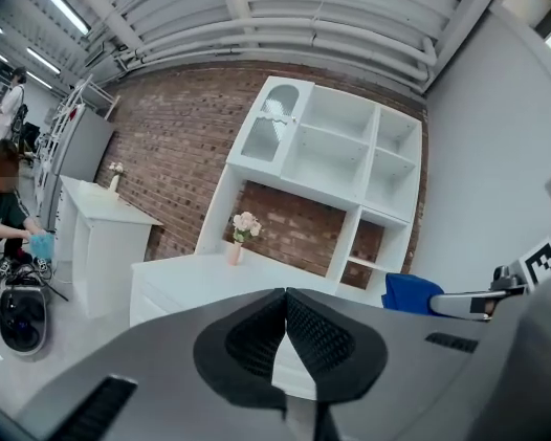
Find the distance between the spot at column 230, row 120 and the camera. 115.4 centimeters
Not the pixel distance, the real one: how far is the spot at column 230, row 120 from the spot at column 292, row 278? 128.0 centimeters
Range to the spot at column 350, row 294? 81.9 centimeters
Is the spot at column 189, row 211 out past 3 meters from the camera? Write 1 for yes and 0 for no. 0
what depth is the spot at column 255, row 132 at 77.4 centimeters
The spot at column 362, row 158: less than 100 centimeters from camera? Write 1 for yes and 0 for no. 1
